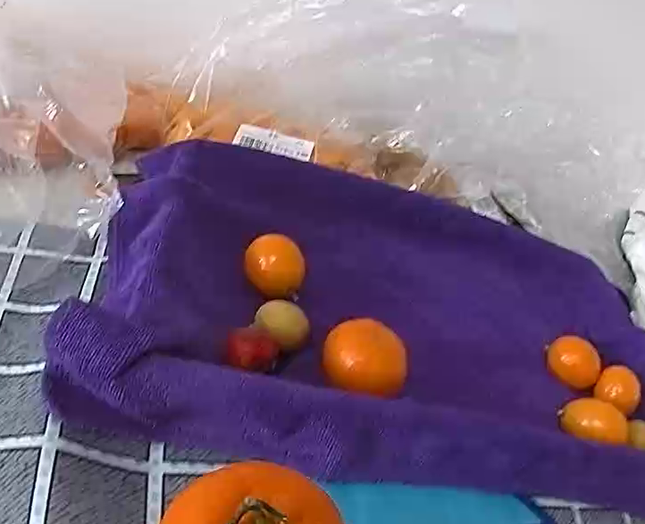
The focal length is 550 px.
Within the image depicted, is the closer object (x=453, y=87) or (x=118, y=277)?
(x=118, y=277)

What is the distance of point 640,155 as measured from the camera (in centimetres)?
44.6

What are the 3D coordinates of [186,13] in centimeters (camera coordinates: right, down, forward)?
(-10.4, -21.8, 42.6)

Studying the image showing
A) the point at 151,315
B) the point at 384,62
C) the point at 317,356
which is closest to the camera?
the point at 151,315

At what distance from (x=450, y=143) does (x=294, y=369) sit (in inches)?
11.22

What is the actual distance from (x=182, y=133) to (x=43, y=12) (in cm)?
18.2

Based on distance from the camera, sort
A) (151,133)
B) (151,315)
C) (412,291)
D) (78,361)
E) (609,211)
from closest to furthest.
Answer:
(78,361) → (151,315) → (412,291) → (151,133) → (609,211)

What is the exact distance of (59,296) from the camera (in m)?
0.246

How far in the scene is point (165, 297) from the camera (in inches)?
8.68

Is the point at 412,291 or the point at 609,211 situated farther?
the point at 609,211

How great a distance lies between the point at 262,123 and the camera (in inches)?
16.34

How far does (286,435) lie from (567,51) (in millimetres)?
486

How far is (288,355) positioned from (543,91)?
1.276ft

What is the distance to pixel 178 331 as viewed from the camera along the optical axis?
0.677 feet

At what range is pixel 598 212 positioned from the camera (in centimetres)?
50.9

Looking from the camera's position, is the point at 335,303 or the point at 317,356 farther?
the point at 335,303

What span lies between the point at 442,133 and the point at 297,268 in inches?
9.55

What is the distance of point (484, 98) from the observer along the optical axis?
46.8 centimetres

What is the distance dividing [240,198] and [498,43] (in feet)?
1.004

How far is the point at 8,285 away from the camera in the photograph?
24.2 centimetres

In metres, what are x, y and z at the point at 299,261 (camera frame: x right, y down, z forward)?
(-0.012, 0.000, 0.287)

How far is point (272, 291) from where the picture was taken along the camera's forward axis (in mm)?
281

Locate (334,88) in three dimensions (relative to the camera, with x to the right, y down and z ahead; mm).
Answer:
(13, -145, 440)
